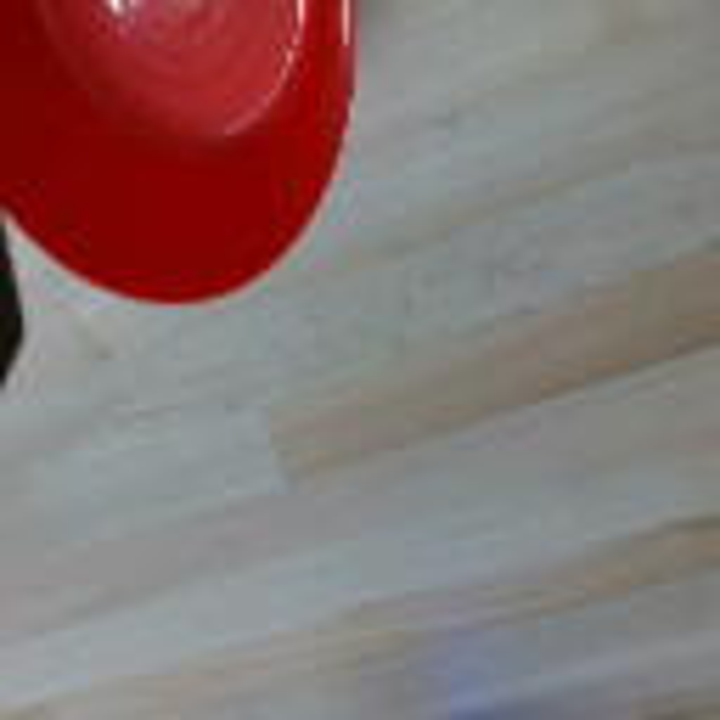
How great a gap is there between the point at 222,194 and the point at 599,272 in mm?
138

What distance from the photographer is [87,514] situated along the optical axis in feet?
1.047

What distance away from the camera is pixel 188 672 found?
0.374 metres

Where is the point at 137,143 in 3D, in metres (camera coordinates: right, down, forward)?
(-0.074, -0.053, 0.232)

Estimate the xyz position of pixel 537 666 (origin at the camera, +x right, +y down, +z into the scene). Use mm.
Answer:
(94, 123, 372)

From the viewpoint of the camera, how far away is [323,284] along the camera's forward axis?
263 mm

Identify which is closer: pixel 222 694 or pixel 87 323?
pixel 87 323

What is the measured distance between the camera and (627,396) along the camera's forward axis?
0.938ft

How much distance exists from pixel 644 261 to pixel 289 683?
0.246 metres

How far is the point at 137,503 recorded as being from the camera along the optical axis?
316 millimetres

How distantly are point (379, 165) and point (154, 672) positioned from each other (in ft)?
0.817

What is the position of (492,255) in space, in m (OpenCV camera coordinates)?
(0.048, -0.028, 0.257)

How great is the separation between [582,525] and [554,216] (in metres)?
0.125

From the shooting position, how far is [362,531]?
324mm

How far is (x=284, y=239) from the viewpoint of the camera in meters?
0.203

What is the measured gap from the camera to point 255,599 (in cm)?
34.7

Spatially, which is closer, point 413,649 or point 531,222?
point 531,222

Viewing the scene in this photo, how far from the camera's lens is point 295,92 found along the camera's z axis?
0.220 metres

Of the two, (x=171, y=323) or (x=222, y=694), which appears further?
(x=222, y=694)

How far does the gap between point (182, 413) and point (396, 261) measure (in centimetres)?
10.4

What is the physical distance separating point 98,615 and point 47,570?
32 millimetres
